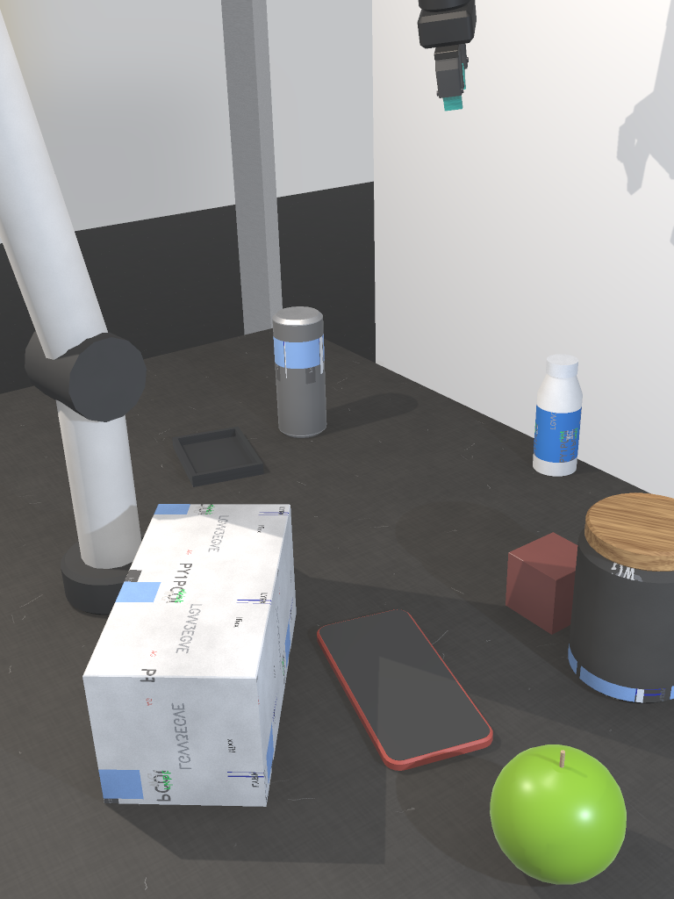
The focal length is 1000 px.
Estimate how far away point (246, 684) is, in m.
0.574
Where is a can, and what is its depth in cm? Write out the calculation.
Pixel: (300, 371)
Opposite edges: (296, 306), (304, 437)
Size in pixels = √((304 − 296)² + (437 − 306)²) = 131 px
Real size ≈ 14.0 cm
Distance from the camera = focal length × real size / size in pixels = 1000 × 14.0 / 131 = 106.9 cm
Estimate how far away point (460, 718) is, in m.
0.670
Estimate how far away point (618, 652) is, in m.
0.672
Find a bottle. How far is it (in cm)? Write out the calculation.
Pixel: (558, 418)
Opposite edges: (553, 475), (563, 354)
Size in pixels = √((563 − 553)² + (475 − 354)²) = 121 px
Real size ≈ 12.0 cm
Distance from the camera = focal length × real size / size in pixels = 1000 × 12.0 / 121 = 99.2 cm
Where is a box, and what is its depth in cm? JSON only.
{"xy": [196, 658], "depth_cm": 58.8}
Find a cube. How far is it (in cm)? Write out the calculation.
Pixel: (542, 581)
Opposite edges: (536, 624), (544, 536)
Size in pixels = √((544 − 536)² + (624 − 536)²) = 88 px
Real size ≈ 6.9 cm
Distance from the camera = focal length × real size / size in pixels = 1000 × 6.9 / 88 = 78.4 cm
